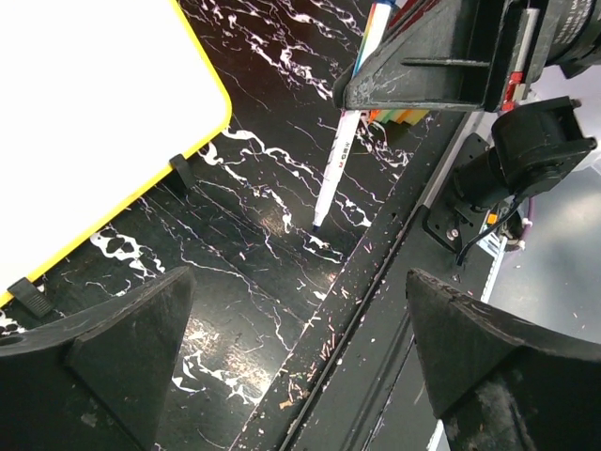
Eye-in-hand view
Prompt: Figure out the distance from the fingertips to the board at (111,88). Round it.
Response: Approximately 0.24 meters.

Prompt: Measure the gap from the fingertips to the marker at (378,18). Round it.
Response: I estimate 0.13 meters.

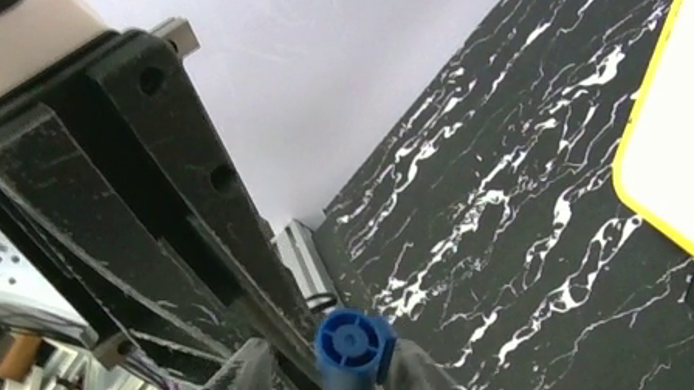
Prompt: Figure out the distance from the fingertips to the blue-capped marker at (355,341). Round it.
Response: Approximately 0.03 meters.

